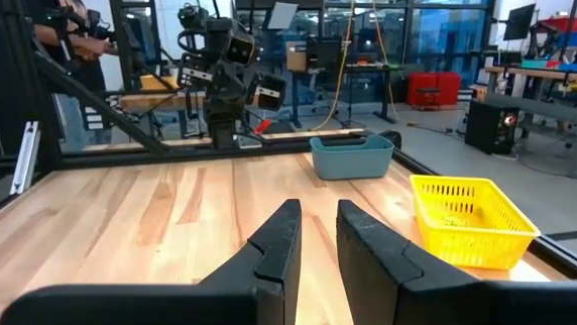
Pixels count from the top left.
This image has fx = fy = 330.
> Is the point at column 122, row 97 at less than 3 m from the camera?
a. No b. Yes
b.
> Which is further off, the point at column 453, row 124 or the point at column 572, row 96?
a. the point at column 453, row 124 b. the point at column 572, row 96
a.
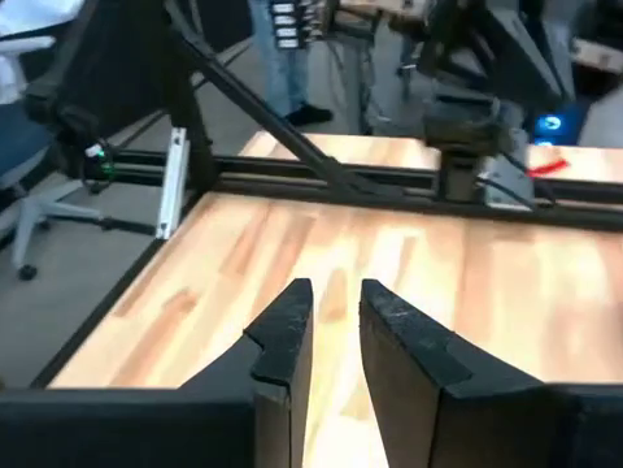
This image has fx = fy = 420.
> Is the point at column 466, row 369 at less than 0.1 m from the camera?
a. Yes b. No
a.
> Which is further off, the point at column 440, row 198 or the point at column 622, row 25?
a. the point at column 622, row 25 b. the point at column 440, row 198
b.
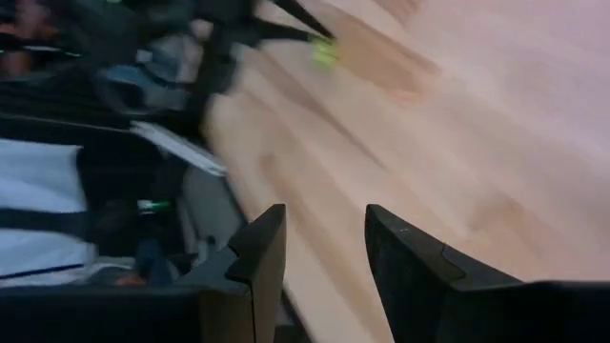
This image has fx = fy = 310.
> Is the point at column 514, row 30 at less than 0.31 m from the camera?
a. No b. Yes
b.
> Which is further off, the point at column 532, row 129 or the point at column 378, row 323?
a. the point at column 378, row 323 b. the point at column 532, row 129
a.
